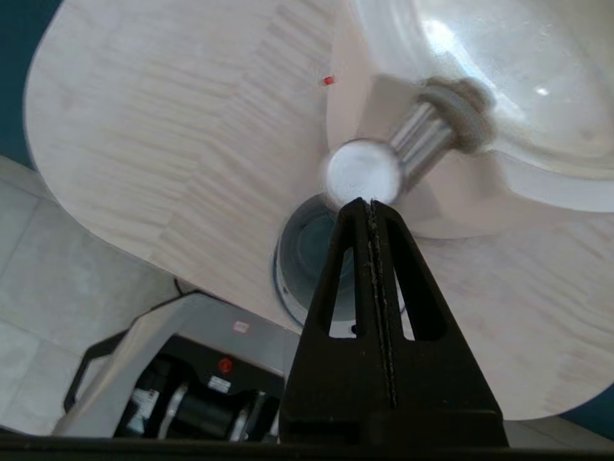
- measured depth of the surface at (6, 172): 119.2 cm
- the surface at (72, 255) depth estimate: 117.2 cm
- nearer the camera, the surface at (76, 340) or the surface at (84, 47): the surface at (84, 47)
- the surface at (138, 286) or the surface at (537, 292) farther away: the surface at (138, 286)
